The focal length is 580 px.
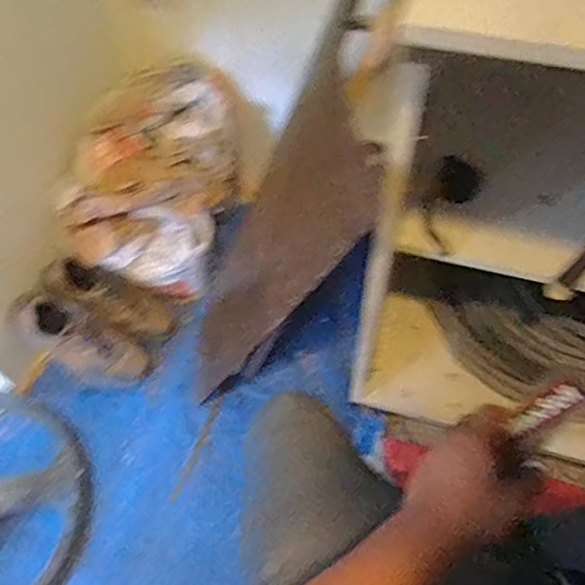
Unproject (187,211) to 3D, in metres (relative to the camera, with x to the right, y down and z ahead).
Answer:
(-0.221, -0.170, 1.203)

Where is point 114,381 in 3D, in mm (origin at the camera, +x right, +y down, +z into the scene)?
(-368, 183, 1189)

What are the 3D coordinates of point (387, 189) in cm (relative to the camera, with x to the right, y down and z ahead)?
(9.8, -10.6, 59.2)

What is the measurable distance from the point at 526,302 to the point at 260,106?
69.2 cm

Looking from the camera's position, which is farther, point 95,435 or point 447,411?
point 95,435

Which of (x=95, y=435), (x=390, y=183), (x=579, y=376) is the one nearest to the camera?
(x=390, y=183)

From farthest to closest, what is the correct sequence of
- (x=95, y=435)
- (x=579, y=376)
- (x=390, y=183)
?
1. (x=95, y=435)
2. (x=579, y=376)
3. (x=390, y=183)

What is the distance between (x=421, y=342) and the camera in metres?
1.121

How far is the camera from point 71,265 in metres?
1.146

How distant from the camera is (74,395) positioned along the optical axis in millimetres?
1193

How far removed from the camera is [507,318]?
1.008m

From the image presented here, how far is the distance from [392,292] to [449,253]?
376 millimetres

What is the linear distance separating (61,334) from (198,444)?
345 millimetres

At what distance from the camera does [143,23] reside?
1.172 m

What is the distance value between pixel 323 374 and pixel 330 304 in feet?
0.489

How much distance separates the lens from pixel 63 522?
1073 millimetres

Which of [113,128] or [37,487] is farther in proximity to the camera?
[113,128]

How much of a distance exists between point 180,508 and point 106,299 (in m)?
0.440

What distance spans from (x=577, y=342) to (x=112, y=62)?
1065mm

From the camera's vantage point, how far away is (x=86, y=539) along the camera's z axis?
3.563 feet

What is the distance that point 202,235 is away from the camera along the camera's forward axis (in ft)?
4.047

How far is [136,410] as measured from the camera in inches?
47.05

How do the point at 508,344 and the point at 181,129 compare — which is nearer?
the point at 508,344
